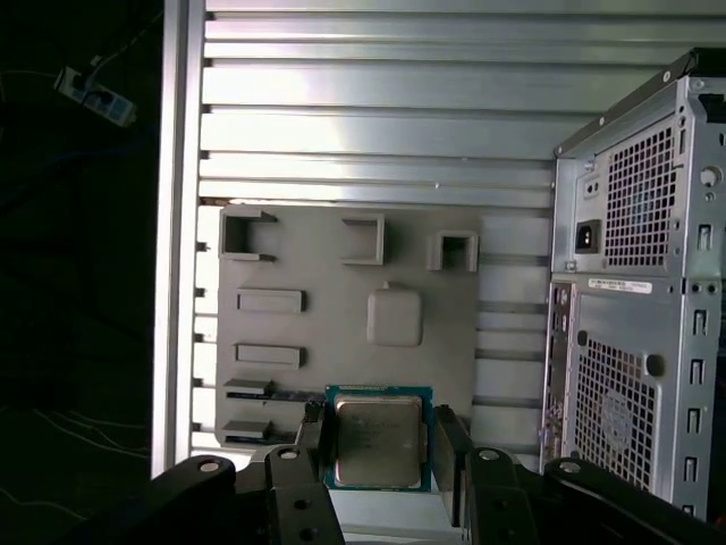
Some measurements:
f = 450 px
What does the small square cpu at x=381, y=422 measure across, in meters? 0.032 m
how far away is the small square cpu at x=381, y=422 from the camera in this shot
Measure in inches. 6.1 in
